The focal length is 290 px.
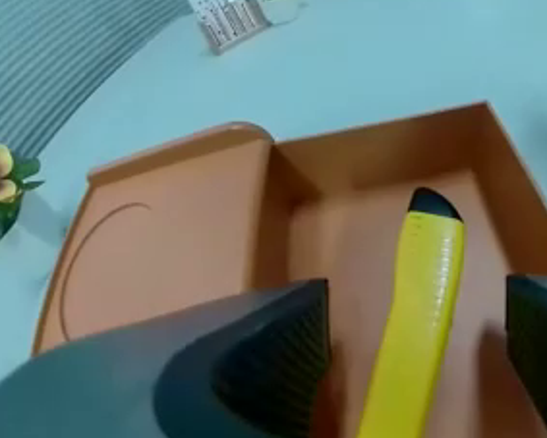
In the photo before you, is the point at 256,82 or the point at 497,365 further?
the point at 256,82

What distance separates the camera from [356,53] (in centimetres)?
28.5

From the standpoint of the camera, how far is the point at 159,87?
464 mm

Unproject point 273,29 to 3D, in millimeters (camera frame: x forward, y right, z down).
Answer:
(424, -22, -294)

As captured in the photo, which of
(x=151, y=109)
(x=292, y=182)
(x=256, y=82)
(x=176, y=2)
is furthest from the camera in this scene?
(x=176, y=2)

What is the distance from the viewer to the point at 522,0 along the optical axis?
209 millimetres

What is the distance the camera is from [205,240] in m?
0.138

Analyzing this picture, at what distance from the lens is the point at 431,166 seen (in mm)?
154

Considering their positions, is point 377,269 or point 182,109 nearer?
point 377,269

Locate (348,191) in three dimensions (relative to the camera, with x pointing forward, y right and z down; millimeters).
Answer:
(181, 46, -16)

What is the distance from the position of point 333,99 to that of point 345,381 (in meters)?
0.222

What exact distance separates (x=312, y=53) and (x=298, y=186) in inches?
8.98

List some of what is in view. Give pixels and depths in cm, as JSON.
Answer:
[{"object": "knife", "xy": [410, 346], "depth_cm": 11.6}]

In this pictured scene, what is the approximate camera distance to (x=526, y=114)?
0.482 feet

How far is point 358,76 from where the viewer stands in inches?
10.19

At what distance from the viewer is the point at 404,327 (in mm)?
120

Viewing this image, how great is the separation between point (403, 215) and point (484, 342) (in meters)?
0.081

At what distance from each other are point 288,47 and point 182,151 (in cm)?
27.3
